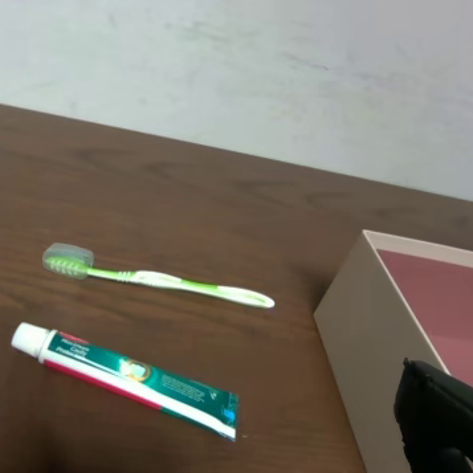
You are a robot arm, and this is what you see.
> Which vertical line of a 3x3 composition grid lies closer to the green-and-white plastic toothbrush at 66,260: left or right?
left
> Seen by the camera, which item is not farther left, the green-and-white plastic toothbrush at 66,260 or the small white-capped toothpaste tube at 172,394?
the small white-capped toothpaste tube
